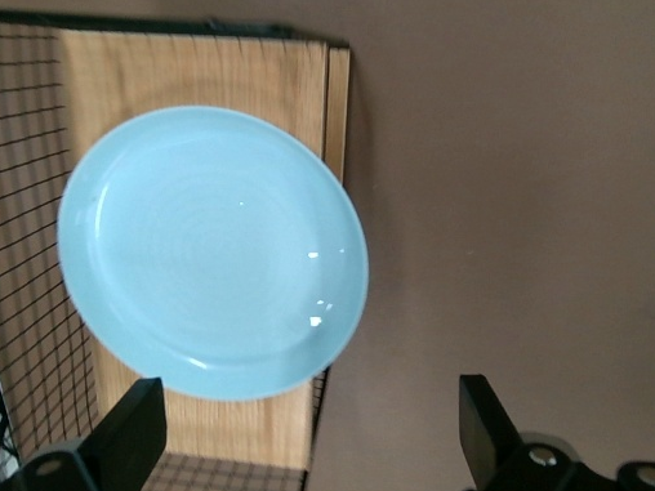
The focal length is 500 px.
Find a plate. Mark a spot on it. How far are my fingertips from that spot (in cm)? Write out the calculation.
Where the fingertips would meet: pixel (312, 384), depth ≈ 16.4 cm
Plate: pixel (214, 251), depth ≈ 29.2 cm
Forward = object depth - fingertip depth = 29.2 - 16.4 = 12.8 cm
Right of the fingertips ≈ -6.5 cm
Down from the fingertips ≈ -3.1 cm
Straight-line distance = √(forward² + right² + down²) = √(12.8² + (-6.5)² + (-3.1)²) = 14.7 cm
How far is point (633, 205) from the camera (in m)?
0.44
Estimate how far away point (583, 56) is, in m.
0.41
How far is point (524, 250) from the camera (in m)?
0.46
